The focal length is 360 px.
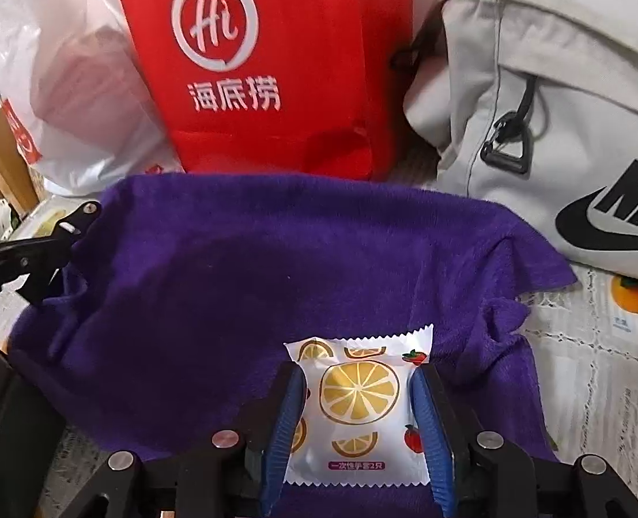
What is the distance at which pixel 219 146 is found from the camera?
30.8 cm

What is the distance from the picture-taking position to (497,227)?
19.6 cm

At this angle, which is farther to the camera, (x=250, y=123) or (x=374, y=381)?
(x=250, y=123)

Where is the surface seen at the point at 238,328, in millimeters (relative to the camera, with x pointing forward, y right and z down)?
(215, -51, 43)

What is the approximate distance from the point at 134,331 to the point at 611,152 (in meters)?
0.329

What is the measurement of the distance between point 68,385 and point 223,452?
0.704 feet

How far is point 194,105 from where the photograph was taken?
283mm

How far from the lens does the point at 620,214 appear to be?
159 mm

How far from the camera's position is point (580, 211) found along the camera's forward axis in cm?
17.6

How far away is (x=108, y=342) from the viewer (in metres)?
0.221

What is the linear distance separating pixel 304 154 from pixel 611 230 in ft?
0.753

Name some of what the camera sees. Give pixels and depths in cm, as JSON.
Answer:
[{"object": "grey Nike bag", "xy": [608, 143], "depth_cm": 14.5}]

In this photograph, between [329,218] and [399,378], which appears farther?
[329,218]

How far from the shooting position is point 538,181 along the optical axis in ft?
0.604

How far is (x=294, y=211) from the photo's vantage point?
0.857ft

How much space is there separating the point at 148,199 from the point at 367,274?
21.4 cm

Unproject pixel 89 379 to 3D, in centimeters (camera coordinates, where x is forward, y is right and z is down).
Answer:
(20.2, -16.5, 8.0)

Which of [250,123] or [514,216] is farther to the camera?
[250,123]
